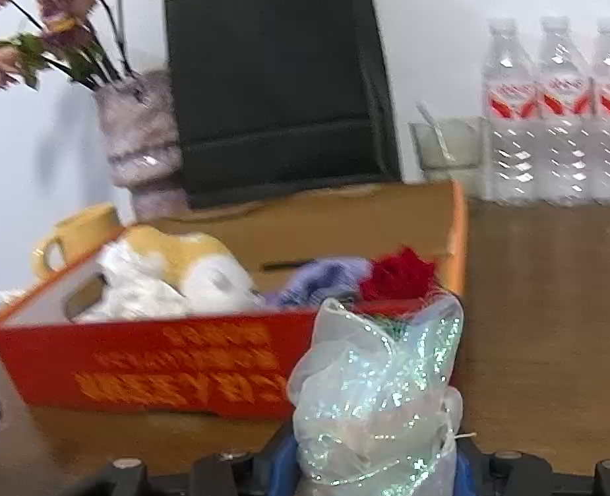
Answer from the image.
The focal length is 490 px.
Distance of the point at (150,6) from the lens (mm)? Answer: Approximately 673 millimetres
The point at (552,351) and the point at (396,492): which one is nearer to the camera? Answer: The point at (396,492)
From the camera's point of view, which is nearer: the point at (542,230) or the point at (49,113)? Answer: The point at (542,230)
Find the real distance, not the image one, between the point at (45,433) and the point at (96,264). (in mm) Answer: Approximately 183 millimetres
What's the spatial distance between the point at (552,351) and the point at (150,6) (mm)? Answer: Approximately 719 millimetres
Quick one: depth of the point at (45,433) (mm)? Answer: Approximately 288 millimetres
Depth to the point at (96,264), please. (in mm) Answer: Approximately 435 millimetres
